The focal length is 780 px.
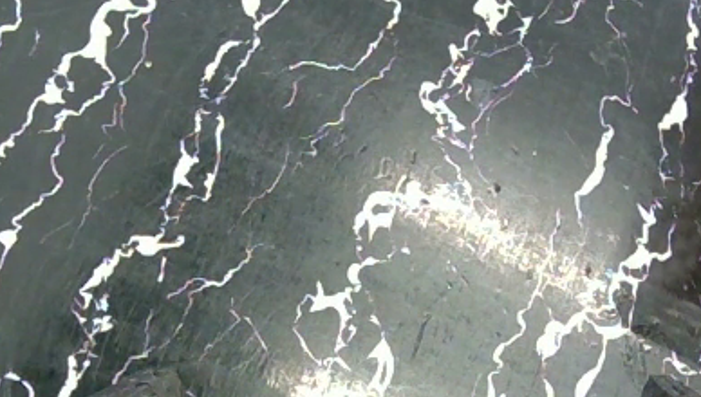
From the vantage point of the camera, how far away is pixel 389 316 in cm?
36.4

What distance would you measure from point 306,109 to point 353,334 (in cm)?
11.4

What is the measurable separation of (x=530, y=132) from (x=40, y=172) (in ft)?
0.786

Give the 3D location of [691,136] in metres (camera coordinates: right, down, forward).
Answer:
(0.197, -0.036, 0.443)

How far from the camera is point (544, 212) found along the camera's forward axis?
40.3 centimetres

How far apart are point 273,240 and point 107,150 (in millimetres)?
83

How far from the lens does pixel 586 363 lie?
377mm

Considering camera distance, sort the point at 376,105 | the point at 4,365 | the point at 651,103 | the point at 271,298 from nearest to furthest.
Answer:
the point at 4,365
the point at 271,298
the point at 376,105
the point at 651,103

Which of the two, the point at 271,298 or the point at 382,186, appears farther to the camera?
the point at 382,186

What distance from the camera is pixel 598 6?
18.10 inches

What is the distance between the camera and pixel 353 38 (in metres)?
0.414

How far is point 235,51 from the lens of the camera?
0.397m

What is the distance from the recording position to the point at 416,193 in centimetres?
39.0

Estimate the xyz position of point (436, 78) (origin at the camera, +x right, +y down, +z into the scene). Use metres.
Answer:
(0.046, -0.062, 0.417)

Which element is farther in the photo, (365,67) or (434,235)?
(365,67)

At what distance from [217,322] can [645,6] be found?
1.030 feet

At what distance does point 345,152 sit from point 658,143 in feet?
0.596

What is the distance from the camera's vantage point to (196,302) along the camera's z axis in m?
0.347

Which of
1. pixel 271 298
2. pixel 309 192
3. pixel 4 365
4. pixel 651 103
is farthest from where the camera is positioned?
pixel 651 103

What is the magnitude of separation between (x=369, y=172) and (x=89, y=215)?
13.0 cm

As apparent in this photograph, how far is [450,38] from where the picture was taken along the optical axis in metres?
0.427

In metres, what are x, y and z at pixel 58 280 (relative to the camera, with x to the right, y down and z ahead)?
(-0.122, 0.035, 0.339)

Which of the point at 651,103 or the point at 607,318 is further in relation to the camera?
the point at 651,103
